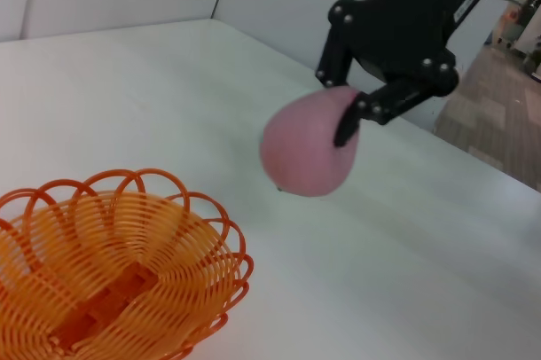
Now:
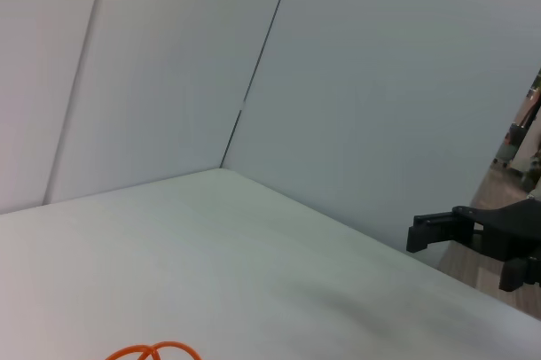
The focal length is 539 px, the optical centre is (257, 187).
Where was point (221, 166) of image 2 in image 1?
[212, 16]
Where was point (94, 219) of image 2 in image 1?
[75, 58]
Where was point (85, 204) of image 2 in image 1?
[66, 43]
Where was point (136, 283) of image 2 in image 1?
[120, 122]
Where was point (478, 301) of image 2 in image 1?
[466, 162]
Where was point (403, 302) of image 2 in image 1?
[392, 159]
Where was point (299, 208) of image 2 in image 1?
[293, 66]
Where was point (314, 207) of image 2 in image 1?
[309, 65]
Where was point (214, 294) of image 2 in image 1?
[201, 139]
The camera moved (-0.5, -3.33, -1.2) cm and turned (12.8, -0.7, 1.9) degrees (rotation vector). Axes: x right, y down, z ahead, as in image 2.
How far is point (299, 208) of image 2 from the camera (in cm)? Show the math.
In image 1: (293, 66)
Lens distortion: small
Corrected for the turn = (293, 66) rotated by (-12.8, 0.7, -1.9) degrees = (297, 187)
Disparity in y = 187 - 208 = -21 px
Pixels from centre = 187 - 187 = 0 px
Depth = (focal length * move down - pixels from centre * move ahead) / disparity = (539 * (-3.33) - 0 * (-1.2)) / (-21) = (-1794.87 - 0) / (-21) = -1794.87 / (-21) = 85.5 cm
